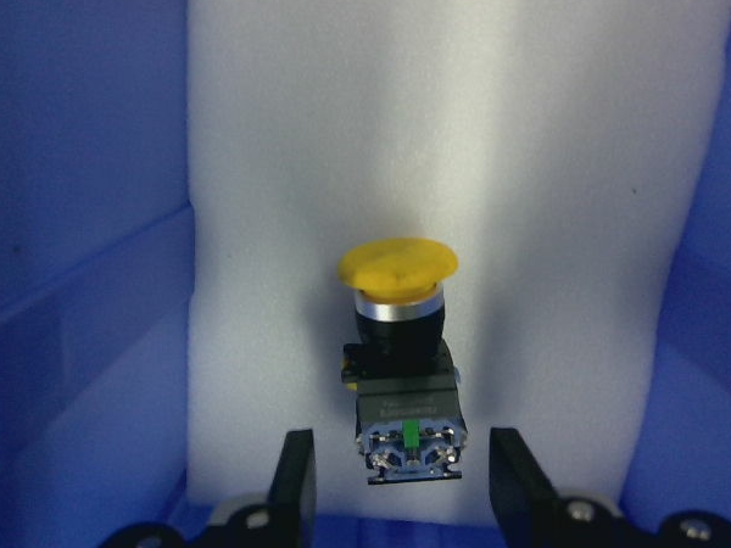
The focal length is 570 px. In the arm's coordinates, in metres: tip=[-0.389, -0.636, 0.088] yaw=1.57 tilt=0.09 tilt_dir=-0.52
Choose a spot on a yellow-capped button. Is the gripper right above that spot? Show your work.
Yellow-capped button: pixel (399, 270)
Where the gripper would land: (399, 422)
Offset right in the image ≈ 0.000 m
Offset up in the image ≈ 0.049 m
Image right, in the arm's axes = (cos(yaw), sin(yaw)) = (cos(1.57), sin(1.57)) = (0.001, 1.000)
Image up, in the arm's axes = (-sin(yaw), cos(yaw)) = (-1.000, 0.001)
Move = offset right × image right + offset up × image up = 0.000 × (0.001, 1.000) + 0.049 × (-1.000, 0.001) = (-0.049, 0.000) m
Goal = tip + move = (-0.389, -0.636) + (-0.049, 0.000) = (-0.438, -0.636) m
Length of the move = √((-0.049)² + 0.000²) = 0.049 m
Lined up (within 0.02 m)? 0.049 ≥ 0.02, so no
